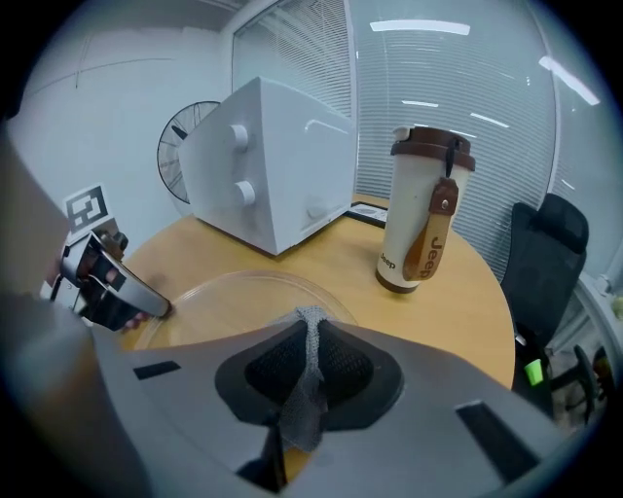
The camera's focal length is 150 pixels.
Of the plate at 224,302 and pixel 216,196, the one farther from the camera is pixel 216,196.
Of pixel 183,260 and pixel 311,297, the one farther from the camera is pixel 183,260.
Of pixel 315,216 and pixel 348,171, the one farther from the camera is pixel 348,171.
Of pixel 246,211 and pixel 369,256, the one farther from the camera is pixel 369,256.
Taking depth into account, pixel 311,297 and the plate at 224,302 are 11.2 centimeters apart.
